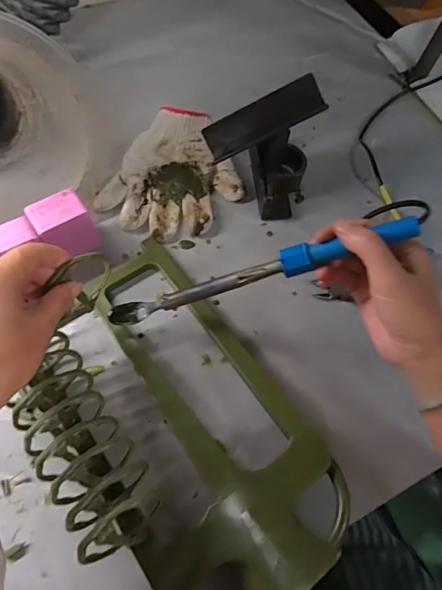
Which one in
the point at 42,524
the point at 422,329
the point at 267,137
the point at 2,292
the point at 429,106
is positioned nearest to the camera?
the point at 2,292

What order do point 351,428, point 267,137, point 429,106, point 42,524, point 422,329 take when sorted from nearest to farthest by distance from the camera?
point 422,329 < point 42,524 < point 351,428 < point 267,137 < point 429,106

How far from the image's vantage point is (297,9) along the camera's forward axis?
0.736 meters

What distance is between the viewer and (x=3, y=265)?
29.0cm

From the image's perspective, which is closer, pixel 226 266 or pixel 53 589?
pixel 53 589

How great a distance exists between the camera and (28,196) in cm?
48.5

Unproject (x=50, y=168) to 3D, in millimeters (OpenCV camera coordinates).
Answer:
(-192, -142, 491)

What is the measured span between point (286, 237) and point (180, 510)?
31.1 centimetres

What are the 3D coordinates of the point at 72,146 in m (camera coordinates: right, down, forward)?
(-0.159, -0.158, 0.464)

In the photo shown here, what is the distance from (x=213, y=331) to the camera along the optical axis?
437 mm

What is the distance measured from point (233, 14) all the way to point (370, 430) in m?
0.708

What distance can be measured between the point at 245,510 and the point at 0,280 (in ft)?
0.823

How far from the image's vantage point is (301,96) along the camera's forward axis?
472mm

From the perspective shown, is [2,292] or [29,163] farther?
[29,163]

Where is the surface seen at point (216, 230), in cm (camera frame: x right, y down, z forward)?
(-0.5, -7.7, 51.9)

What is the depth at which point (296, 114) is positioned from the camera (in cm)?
47.8

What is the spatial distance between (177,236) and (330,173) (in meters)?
0.225

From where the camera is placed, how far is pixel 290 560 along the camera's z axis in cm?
31.6

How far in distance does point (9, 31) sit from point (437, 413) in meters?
0.485

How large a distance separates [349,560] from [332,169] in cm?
47.0

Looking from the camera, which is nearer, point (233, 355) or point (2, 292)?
point (2, 292)

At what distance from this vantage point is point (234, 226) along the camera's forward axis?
52.5cm

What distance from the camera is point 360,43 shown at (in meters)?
0.713
